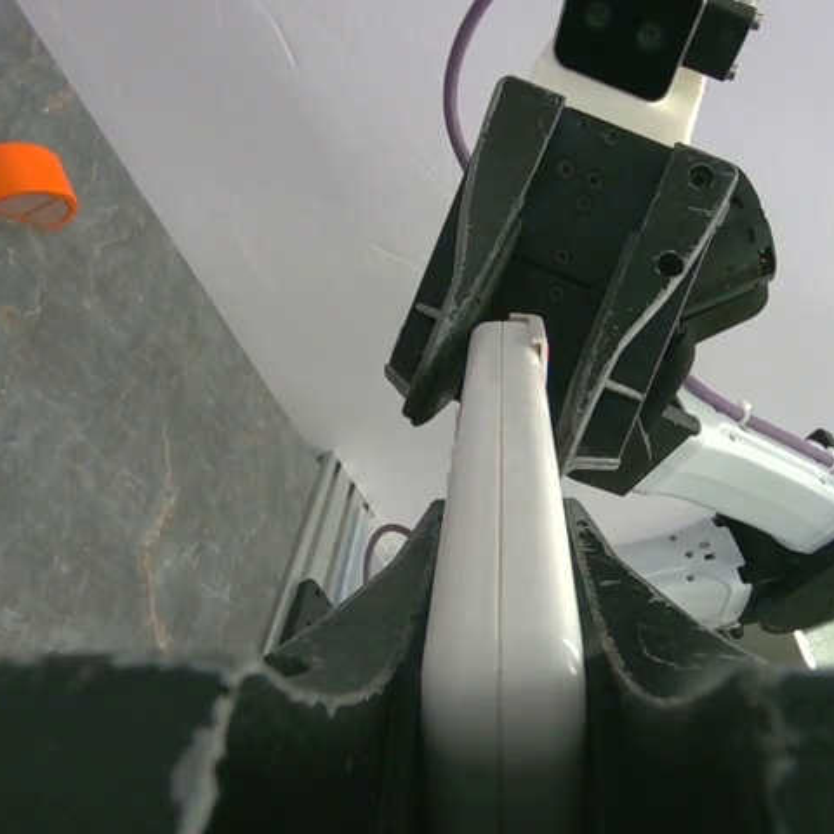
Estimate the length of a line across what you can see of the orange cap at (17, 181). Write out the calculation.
Actual span ~ 4.7 cm
Endpoints: (7, 217), (29, 142)
Span in pixels = sqrt((29 - 7)**2 + (217 - 142)**2) = 78 px
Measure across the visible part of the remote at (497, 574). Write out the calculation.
Actual span ~ 1.6 cm
Endpoints: (435, 574), (572, 574)
Span in pixels = 572 - 435 = 137 px
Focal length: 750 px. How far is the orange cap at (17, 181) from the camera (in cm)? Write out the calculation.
Depth = focal length * actual span / span in pixels = 750 * 4.7 / 78 = 45.2 cm
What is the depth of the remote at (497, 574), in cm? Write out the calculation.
Depth = focal length * actual span / span in pixels = 750 * 1.6 / 137 = 8.8 cm
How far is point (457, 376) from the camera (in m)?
0.185
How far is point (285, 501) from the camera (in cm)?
66.2
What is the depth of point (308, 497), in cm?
70.7
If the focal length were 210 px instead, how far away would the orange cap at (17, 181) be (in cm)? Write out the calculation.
Depth = focal length * actual span / span in pixels = 210 * 4.7 / 78 = 12.7 cm
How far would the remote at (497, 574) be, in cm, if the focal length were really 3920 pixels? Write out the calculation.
Depth = focal length * actual span / span in pixels = 3920 * 1.6 / 137 = 45.8 cm
